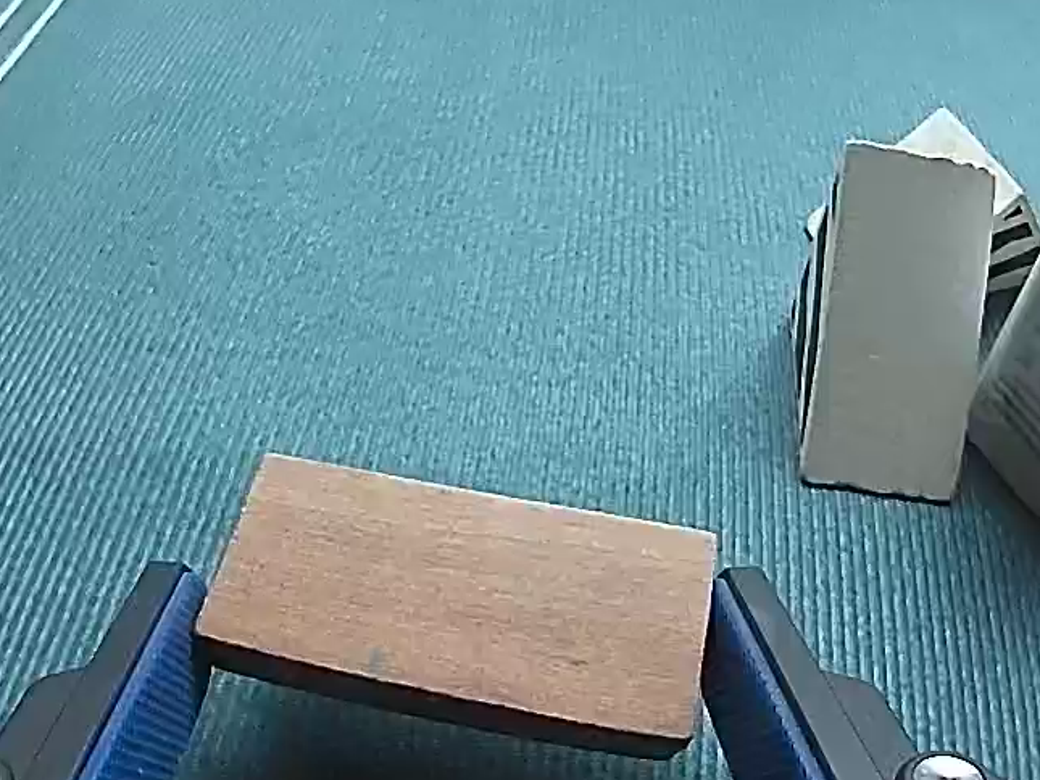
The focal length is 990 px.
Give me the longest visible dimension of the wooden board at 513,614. I make the wooden board at 513,614 about 58 mm.
